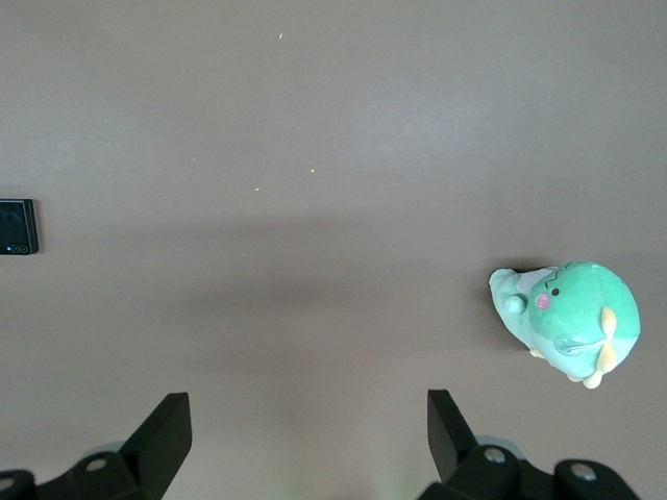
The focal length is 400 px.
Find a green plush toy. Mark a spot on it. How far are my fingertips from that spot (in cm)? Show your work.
Where the fingertips would meet: pixel (309, 398), depth ≈ 16.4 cm
Green plush toy: pixel (567, 320), depth ≈ 40.9 cm
Ahead = object depth - fingertip depth = 40.9 - 16.4 = 24.5 cm
Right of the fingertips ≈ 24.7 cm
Down from the fingertips ≈ 1.0 cm
Distance = sqrt(ahead^2 + right^2 + down^2) = sqrt(24.5^2 + 24.7^2 + 1.0^2) = 34.8 cm
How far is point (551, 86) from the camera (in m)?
0.513
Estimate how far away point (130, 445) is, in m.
0.115
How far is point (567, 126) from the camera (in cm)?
52.2
